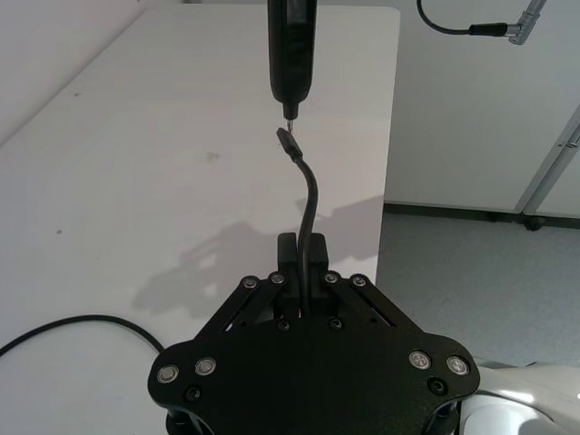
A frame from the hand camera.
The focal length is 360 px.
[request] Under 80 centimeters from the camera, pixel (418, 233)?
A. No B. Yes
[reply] A
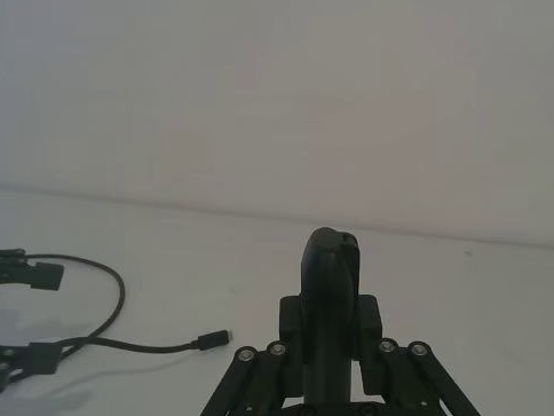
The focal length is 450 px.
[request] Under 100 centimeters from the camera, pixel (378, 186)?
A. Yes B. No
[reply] A
